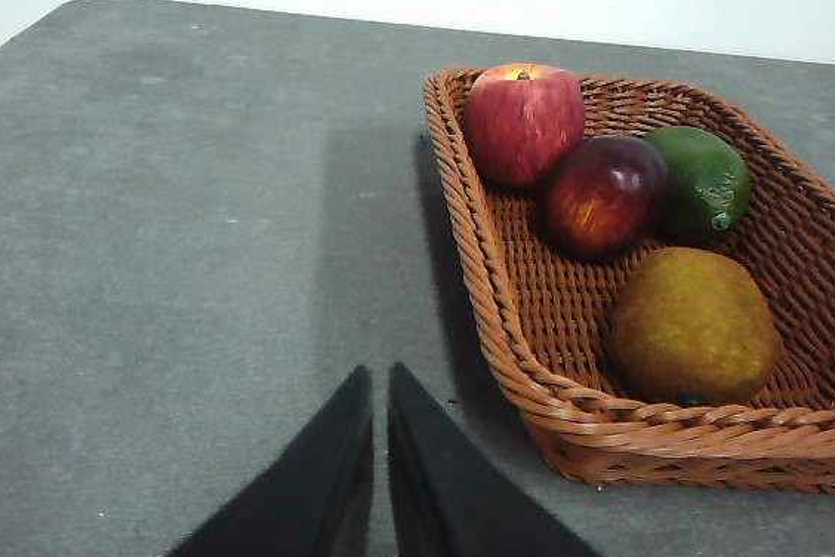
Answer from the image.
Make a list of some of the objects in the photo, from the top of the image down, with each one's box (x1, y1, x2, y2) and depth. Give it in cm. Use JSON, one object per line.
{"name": "red apple", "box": [463, 62, 585, 188], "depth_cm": 36.6}
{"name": "green avocado", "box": [644, 126, 751, 246], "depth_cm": 34.4}
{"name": "yellow-brown round fruit", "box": [607, 247, 782, 406], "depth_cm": 25.0}

